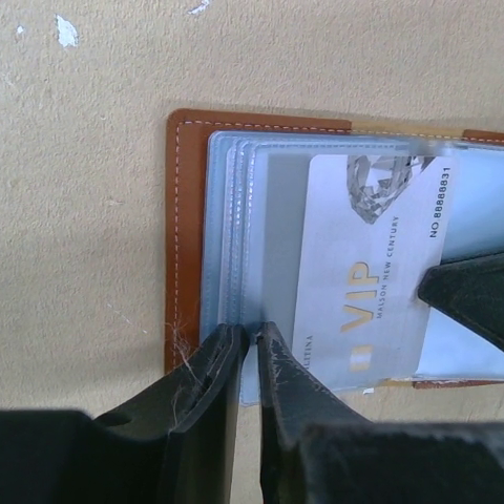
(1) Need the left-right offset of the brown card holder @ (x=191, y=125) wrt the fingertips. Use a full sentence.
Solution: The left/right gap between the gripper fingers and the brown card holder @ (x=191, y=125) measures 16 millimeters left.
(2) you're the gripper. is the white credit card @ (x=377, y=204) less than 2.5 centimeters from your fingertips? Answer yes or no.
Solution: No
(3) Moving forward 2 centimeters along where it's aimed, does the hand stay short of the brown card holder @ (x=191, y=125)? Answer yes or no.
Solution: Yes
